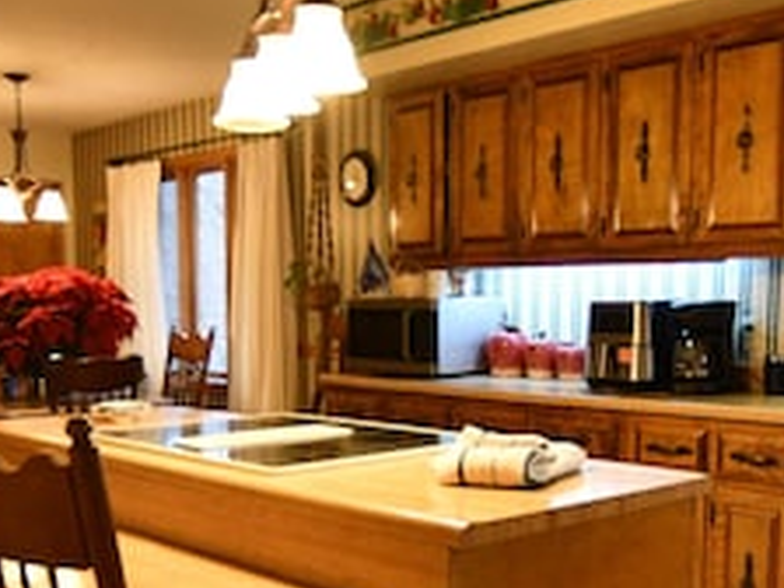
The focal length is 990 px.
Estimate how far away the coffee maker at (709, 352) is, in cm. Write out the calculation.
Endpoints: (704, 301), (704, 393)
Real span ≈ 32.0 cm
Span in the image = 393 - 301 = 92 px
Depth = focal length × real span / span in the image = 990 × 32.0 / 92 = 344.3 cm
